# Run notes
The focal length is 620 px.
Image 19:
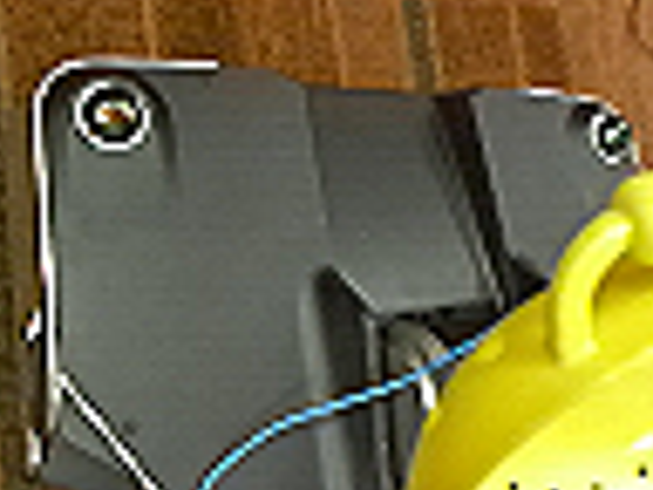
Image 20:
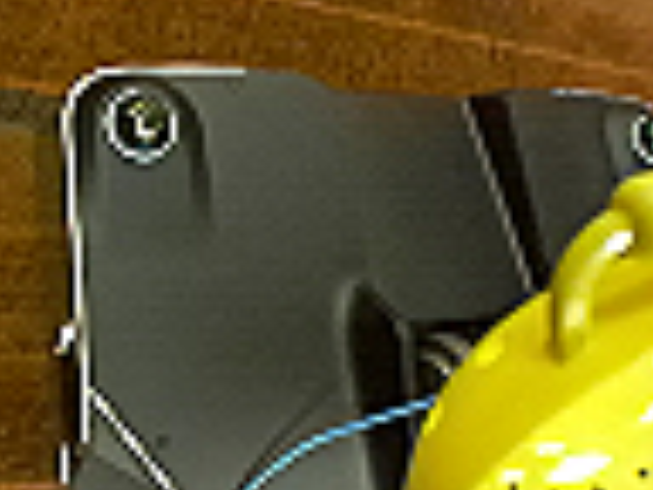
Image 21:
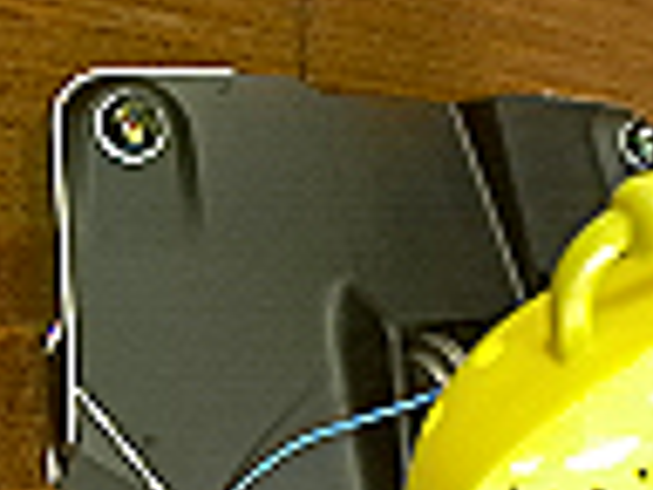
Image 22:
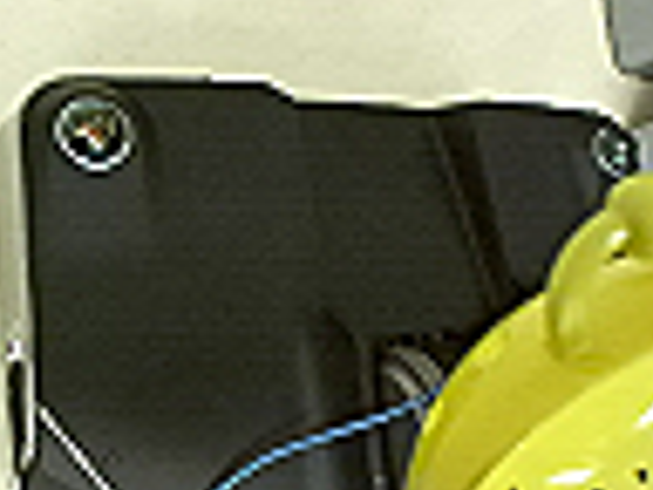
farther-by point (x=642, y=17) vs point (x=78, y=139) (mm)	552
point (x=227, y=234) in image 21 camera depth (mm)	483
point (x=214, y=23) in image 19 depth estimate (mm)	845
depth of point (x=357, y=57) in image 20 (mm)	914
